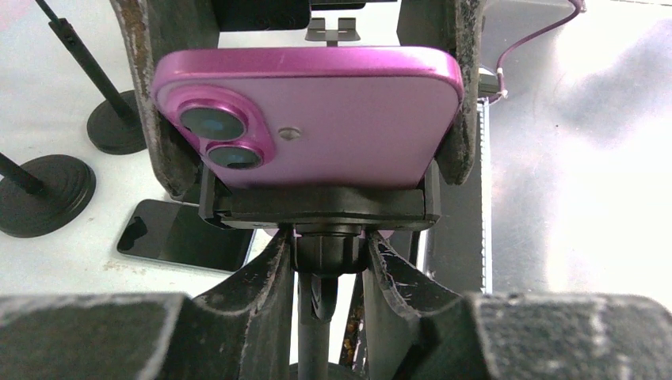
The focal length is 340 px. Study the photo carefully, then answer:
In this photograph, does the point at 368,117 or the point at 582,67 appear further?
the point at 582,67

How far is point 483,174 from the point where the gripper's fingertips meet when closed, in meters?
0.336

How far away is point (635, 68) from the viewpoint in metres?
0.537

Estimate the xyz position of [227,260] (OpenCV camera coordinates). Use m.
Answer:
(-0.121, 0.075, 0.369)

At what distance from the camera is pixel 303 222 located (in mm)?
115

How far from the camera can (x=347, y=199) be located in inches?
4.43

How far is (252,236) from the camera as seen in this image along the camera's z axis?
38.4 centimetres

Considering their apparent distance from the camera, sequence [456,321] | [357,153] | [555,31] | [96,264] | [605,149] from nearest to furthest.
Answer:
[456,321]
[357,153]
[96,264]
[605,149]
[555,31]

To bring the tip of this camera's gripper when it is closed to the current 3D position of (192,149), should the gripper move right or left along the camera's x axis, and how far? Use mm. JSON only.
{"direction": "left", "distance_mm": 40}

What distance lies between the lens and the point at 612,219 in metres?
0.393

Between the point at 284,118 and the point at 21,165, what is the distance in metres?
0.517

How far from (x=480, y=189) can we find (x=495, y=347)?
0.418 m

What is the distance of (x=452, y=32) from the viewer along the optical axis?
0.085 metres

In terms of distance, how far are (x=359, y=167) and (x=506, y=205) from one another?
1.178ft

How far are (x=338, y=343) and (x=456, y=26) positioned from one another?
31.1 centimetres

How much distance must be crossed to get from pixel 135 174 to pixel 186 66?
0.433 meters

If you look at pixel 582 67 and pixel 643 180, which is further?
pixel 582 67

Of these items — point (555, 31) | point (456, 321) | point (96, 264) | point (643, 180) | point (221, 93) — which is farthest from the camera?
point (555, 31)

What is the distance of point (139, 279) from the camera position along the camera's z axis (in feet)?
1.191

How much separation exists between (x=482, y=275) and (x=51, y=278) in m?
0.463

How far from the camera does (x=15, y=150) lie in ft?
1.506

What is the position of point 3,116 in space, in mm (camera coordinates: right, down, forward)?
(-488, -108, 493)

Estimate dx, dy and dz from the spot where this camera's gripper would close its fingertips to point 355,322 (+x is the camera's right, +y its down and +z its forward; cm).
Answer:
(1.9, 11.4, 19.0)

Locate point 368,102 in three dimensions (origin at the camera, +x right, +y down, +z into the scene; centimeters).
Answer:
(0.7, -2.0, 7.7)

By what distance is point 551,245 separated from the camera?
376 mm

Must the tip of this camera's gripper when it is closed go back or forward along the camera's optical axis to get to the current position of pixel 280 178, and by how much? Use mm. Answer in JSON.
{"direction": "back", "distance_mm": 41}

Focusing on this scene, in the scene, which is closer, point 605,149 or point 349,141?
point 349,141
